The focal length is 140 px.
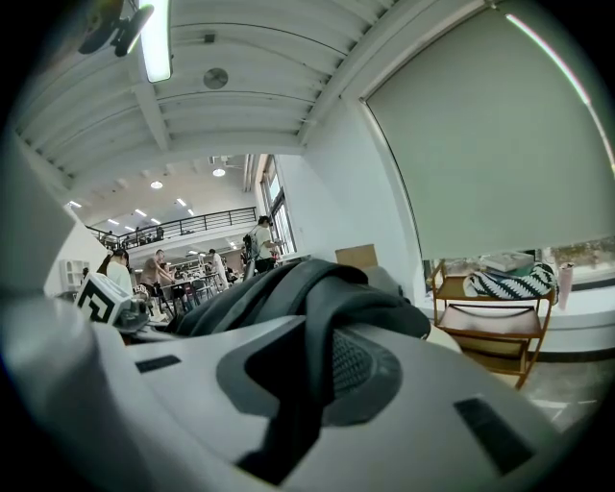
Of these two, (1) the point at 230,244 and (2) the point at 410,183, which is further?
(1) the point at 230,244

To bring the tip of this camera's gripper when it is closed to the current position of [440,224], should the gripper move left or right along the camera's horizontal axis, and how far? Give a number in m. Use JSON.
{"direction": "right", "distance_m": 1.071}

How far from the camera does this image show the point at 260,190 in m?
5.974

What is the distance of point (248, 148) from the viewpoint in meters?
1.740

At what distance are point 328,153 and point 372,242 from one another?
4.136ft

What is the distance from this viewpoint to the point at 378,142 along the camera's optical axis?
113.7 centimetres

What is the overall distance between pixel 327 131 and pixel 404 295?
208.5 cm

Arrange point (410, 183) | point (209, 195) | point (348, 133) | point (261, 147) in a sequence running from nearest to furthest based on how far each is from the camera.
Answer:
point (410, 183) < point (348, 133) < point (261, 147) < point (209, 195)

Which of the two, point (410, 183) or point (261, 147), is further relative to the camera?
point (261, 147)

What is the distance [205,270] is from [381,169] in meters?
7.012

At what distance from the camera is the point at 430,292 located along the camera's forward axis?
1137 mm

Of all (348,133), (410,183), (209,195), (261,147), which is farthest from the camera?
(209,195)

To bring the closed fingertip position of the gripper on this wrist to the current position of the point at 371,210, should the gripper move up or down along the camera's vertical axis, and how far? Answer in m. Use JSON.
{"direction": "up", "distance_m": 0.397}

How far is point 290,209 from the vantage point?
3.140 meters

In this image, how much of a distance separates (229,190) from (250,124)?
17.368ft

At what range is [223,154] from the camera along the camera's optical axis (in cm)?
166.3

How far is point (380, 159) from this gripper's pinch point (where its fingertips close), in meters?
1.436

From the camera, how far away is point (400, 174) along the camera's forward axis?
1174 mm

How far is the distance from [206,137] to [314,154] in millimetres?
1554

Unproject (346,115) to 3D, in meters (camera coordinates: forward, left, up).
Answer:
(1.265, -0.382, 1.438)

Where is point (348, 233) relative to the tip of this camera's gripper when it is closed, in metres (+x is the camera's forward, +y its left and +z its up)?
(1.608, -0.447, 0.196)

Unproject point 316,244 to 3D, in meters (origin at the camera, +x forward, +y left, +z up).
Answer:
(2.457, -0.083, 0.022)

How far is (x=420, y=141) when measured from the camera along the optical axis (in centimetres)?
91.0

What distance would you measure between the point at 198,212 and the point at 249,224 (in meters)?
2.380

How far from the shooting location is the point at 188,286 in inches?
108.24

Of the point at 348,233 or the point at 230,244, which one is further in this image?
the point at 230,244

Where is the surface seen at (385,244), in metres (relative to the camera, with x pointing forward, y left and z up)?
(1.279, -0.695, 0.013)
